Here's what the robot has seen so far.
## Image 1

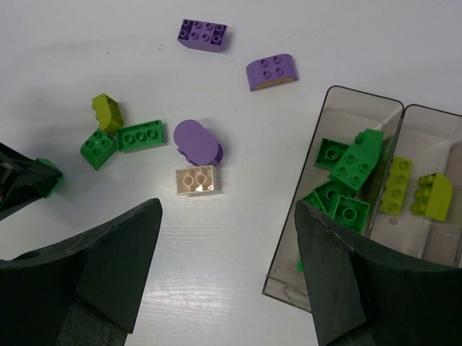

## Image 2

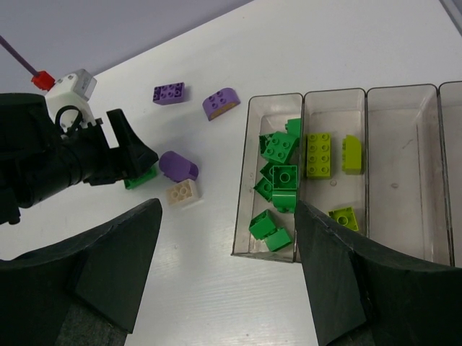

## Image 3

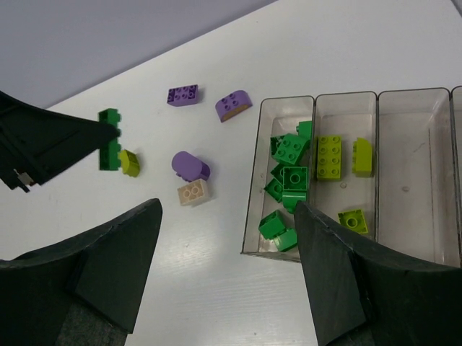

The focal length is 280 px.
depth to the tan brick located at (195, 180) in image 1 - 13.6 inches
